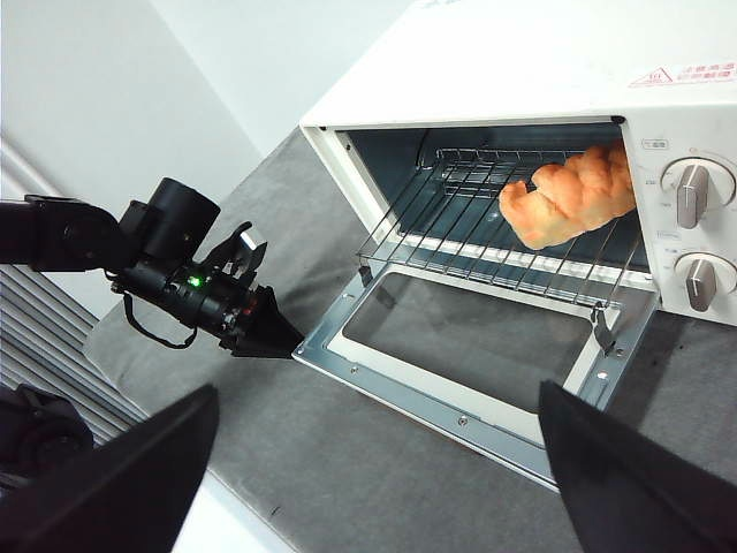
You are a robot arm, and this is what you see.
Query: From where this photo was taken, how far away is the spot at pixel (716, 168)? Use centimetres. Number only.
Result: 27.1
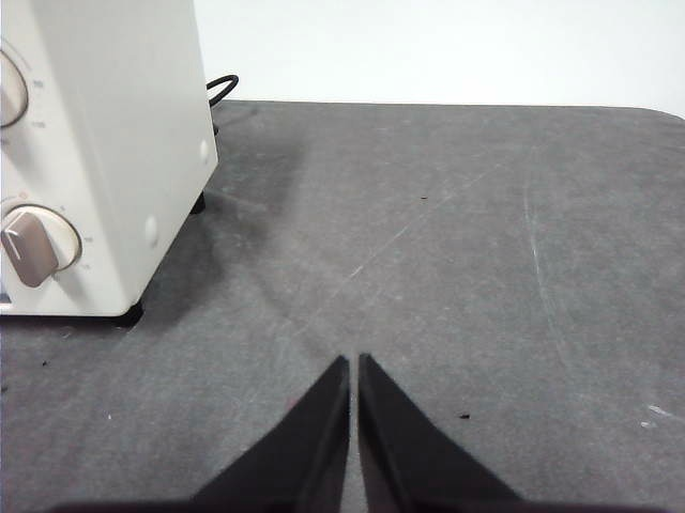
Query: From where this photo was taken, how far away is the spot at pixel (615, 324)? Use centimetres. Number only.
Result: 31.0
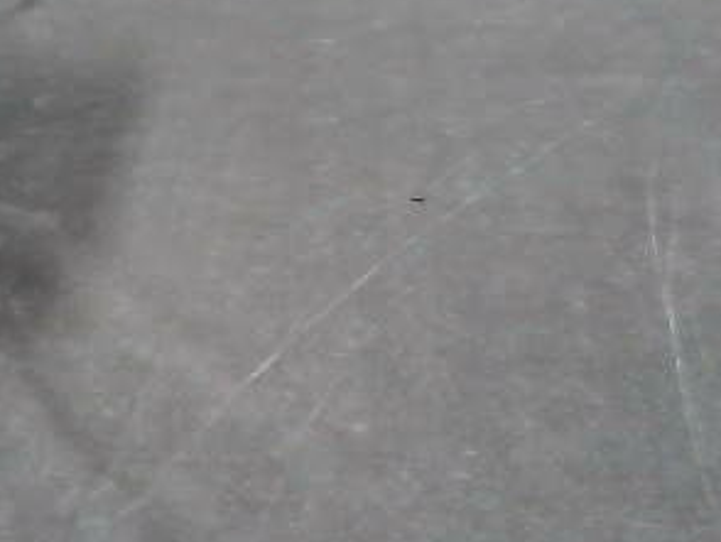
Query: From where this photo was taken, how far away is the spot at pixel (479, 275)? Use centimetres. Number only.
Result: 40.8
